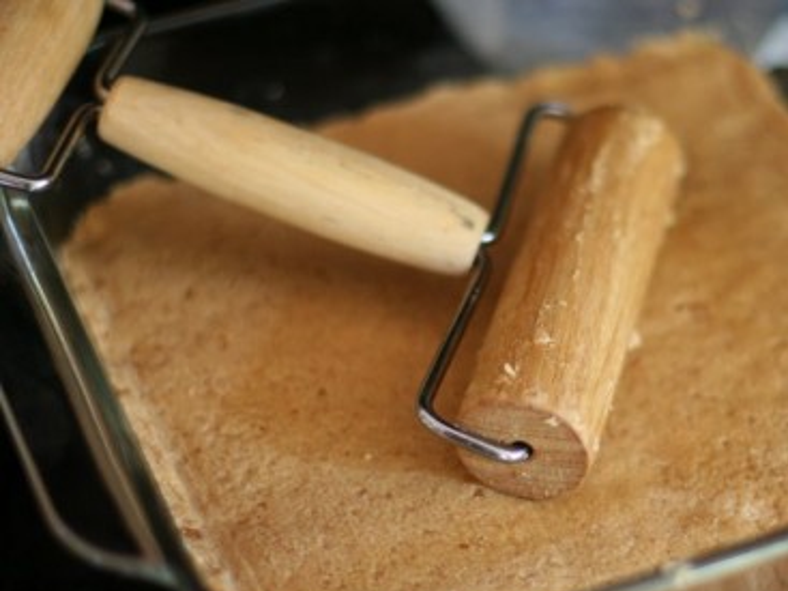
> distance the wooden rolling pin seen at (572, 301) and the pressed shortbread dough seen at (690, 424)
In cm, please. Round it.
4 cm
